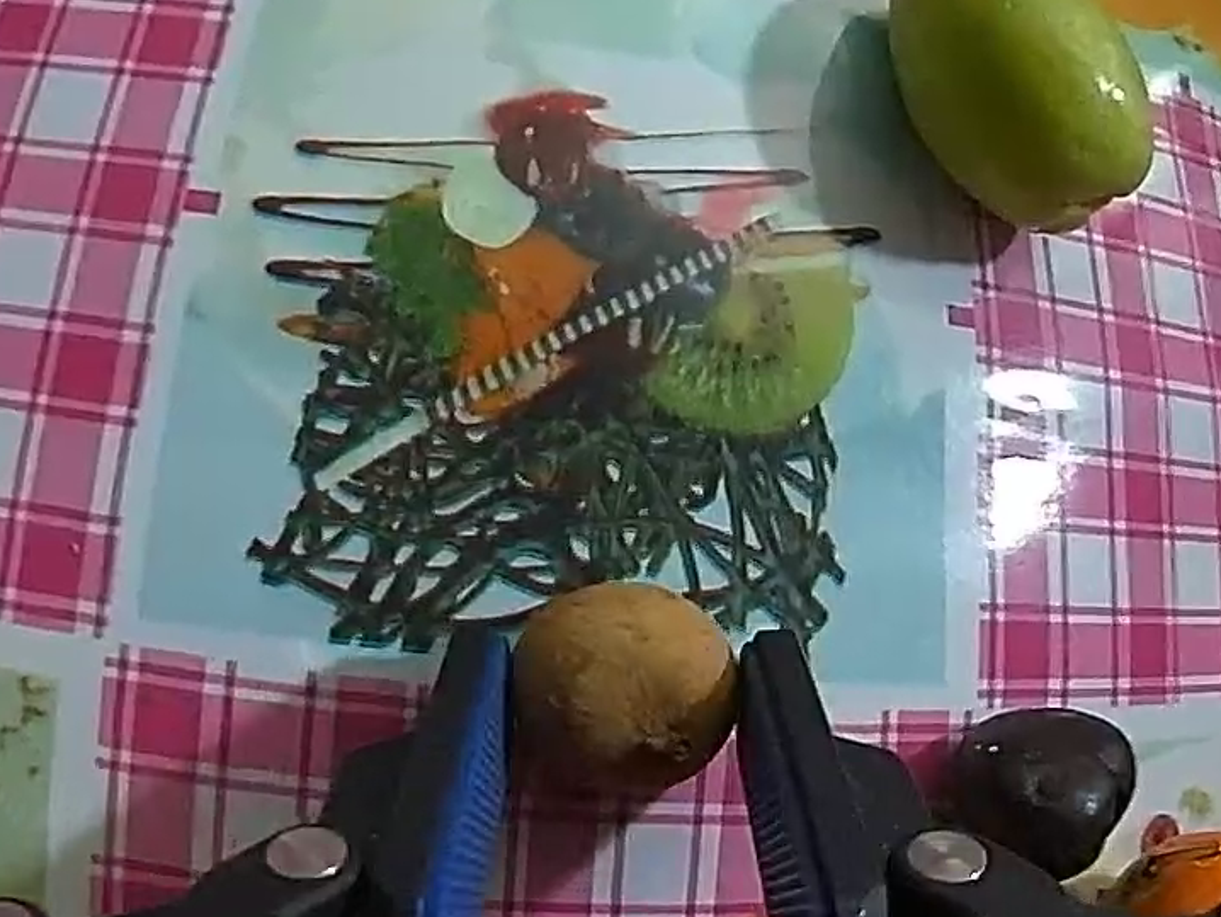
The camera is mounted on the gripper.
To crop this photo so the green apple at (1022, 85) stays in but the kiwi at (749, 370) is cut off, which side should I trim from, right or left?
Left.
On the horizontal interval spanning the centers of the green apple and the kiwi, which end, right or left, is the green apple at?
Right.
